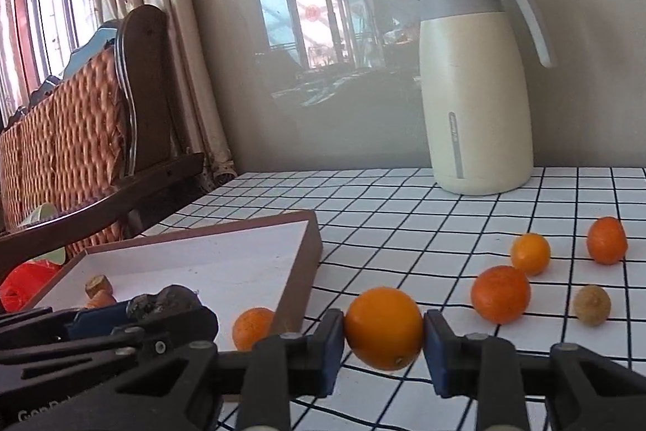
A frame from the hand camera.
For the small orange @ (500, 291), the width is 4.0 centimetres.
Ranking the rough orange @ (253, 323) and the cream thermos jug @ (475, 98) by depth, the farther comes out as the cream thermos jug.
